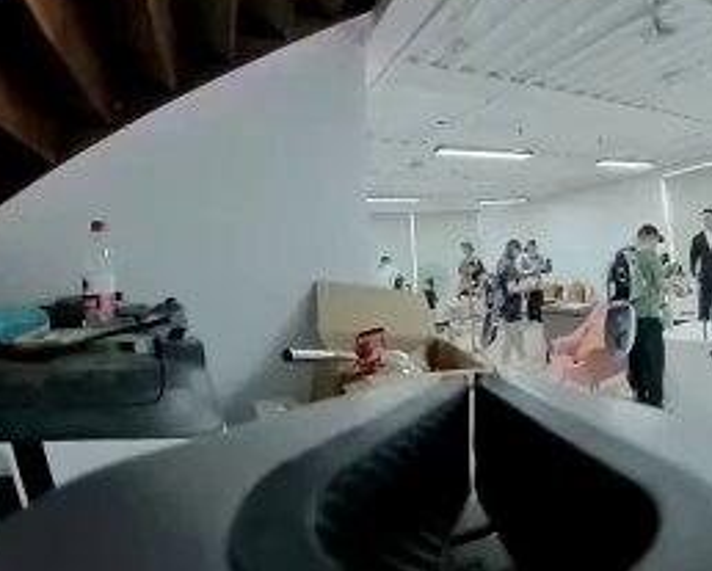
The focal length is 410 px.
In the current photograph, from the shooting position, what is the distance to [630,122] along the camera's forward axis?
362.7cm

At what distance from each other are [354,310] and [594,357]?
2.668 metres

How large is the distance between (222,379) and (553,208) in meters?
5.388

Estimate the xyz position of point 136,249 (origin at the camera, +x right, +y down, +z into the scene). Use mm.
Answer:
(-912, -115, 1723)

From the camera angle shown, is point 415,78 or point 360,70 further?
point 415,78

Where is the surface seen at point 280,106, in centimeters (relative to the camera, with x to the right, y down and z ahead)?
(-38.4, -81.7, 185.3)

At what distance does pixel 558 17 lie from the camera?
1.937 m

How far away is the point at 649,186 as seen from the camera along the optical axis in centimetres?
494.5

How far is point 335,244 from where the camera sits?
203.6 cm

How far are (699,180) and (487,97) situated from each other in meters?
4.247

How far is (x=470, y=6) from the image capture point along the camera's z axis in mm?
1922

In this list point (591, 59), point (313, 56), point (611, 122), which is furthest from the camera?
point (611, 122)

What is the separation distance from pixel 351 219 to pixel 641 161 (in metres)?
4.767

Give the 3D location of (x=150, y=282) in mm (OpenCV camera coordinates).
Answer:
(-855, 14, 1756)

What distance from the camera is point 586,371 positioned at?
348.0 centimetres

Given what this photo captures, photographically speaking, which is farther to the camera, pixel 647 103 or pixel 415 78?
pixel 647 103

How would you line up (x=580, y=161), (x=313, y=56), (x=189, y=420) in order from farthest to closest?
(x=580, y=161), (x=313, y=56), (x=189, y=420)

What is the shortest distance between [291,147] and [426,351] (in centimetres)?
113.8

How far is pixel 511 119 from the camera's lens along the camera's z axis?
146.10 inches

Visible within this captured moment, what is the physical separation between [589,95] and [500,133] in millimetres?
1174

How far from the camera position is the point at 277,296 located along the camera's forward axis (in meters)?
1.954

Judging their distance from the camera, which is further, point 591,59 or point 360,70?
point 591,59

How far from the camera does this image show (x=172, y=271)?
5.849 feet
